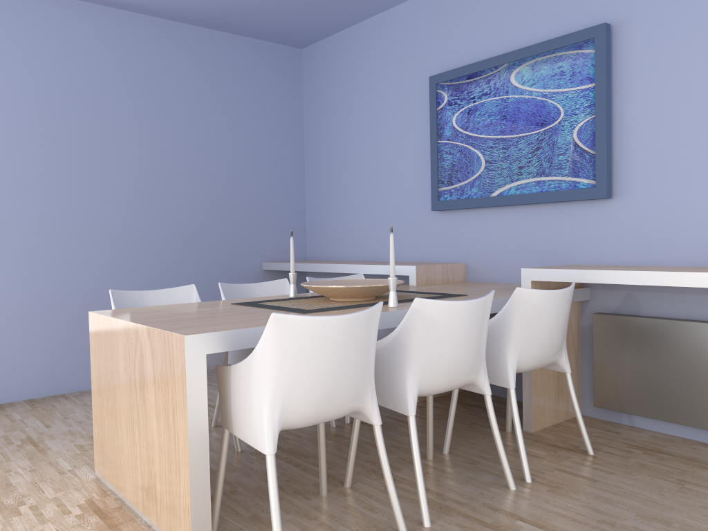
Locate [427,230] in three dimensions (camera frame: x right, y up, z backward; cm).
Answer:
(52, 24, -429)

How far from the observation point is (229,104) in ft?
16.2

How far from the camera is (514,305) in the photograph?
256 cm

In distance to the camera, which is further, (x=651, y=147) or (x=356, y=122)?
(x=356, y=122)

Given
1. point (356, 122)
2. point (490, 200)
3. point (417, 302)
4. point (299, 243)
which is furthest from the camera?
point (299, 243)

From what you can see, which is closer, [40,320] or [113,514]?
[113,514]

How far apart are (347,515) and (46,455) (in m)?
1.63

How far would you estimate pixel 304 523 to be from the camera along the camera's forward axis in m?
2.17

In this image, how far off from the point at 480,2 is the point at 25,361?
12.3ft

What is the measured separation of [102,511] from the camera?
2.31 meters

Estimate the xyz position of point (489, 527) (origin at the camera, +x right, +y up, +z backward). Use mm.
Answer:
(467, -903, -2116)

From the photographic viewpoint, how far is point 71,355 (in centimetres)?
422

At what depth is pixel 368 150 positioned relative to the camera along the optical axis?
4.74m

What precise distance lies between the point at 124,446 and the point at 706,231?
2.73m

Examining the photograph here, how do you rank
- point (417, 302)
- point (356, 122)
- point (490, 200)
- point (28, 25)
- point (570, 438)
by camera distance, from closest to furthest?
point (417, 302) → point (570, 438) → point (490, 200) → point (28, 25) → point (356, 122)

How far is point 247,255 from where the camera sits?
507 centimetres

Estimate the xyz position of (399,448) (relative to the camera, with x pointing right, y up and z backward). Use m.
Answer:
(0.22, -0.88, -2.94)

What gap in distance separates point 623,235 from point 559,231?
38 cm

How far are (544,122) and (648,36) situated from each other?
66cm

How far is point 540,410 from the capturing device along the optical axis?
3.18m

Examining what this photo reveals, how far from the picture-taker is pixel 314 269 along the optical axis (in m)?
4.57

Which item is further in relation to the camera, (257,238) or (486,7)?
(257,238)

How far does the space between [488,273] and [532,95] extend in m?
1.10
